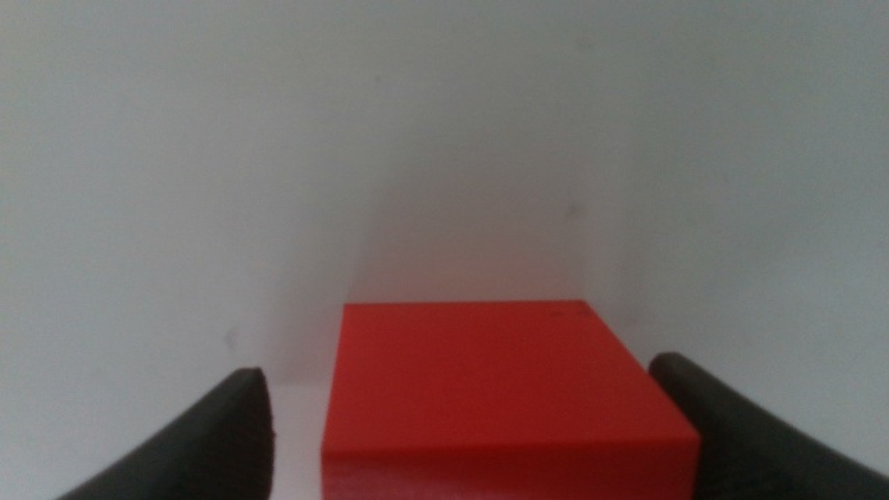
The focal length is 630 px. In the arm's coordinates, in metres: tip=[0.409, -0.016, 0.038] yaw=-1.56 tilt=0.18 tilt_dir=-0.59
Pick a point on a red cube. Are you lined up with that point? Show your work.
Red cube: at (503, 396)
Spot straight below the gripper: (457, 358)
Error right in the picture ~ 0.002 m
Error up in the picture ~ 0.011 m, after correcting for the viewing angle (in raw pixels, the point is below the landing spot)
Picture right, in the arm's axes = (cos(yaw), sin(yaw)) = (cos(-1.56), sin(-1.56)) = (0.011, -1.000)
Picture up, in the arm's axes = (-sin(yaw), cos(yaw)) = (1.000, 0.011)
Move = error right * picture right + error up * picture up = 0.002 * (0.011, -1.000) + 0.011 * (1.000, 0.011) = (0.011, -0.002) m
Goal = tip + move = (0.409, -0.016) + (0.011, -0.002) = (0.420, -0.018) m
Distance to move = sqrt(0.011**2 + (-0.002)**2) = 0.011 m
Lined up (within 0.02 m)? 0.011 < 0.02, so yes
